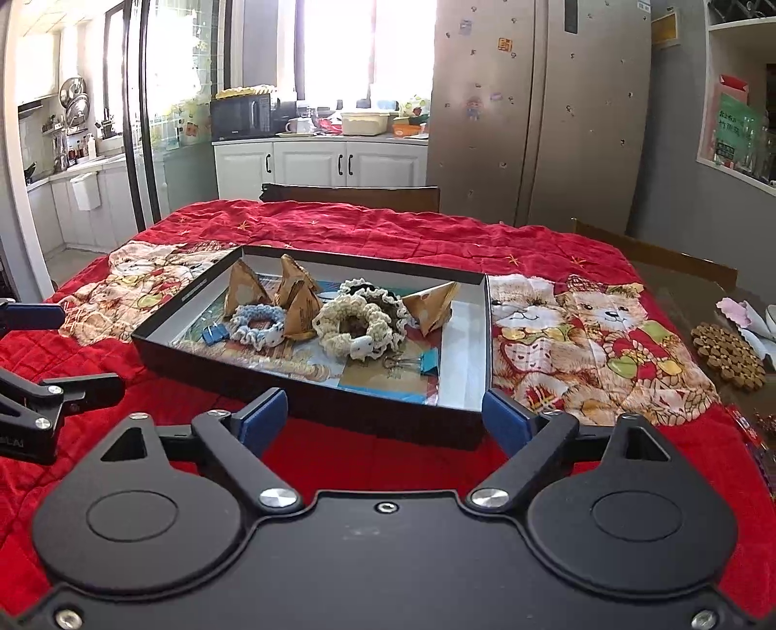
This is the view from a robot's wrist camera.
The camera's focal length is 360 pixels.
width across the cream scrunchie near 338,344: 3 inches
